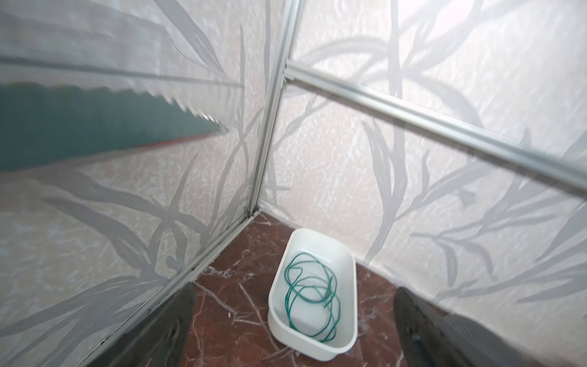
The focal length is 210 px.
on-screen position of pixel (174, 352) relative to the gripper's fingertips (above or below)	below
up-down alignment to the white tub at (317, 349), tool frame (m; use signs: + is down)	0.283
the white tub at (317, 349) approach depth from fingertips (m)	0.121
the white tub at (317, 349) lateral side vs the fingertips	right
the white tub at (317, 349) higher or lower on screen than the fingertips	lower
